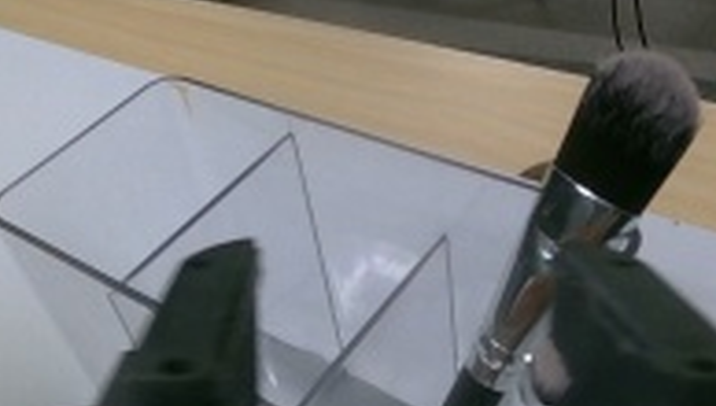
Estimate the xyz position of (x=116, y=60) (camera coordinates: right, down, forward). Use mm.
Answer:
(-141, -82, 469)

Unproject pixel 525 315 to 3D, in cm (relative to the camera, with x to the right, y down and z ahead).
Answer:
(3.2, 2.1, 15.2)

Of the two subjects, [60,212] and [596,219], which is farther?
[60,212]

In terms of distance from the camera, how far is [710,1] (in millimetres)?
1632

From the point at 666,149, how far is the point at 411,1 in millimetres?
1751

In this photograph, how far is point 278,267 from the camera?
202mm

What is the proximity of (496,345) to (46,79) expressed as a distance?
13.28 inches

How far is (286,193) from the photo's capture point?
19.3 cm

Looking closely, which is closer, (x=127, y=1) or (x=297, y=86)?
(x=297, y=86)

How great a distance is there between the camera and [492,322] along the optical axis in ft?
0.516

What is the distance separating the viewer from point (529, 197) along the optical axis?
16.3 cm

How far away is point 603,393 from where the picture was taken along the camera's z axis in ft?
0.277

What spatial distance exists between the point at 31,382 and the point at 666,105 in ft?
0.733

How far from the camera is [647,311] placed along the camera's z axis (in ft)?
0.272

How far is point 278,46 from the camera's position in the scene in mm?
454

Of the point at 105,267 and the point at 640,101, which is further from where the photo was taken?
the point at 105,267

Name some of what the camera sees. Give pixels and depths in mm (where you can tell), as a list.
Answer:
- makeup brush (514, 311): 153 mm
- clear plastic organizer (164, 127)
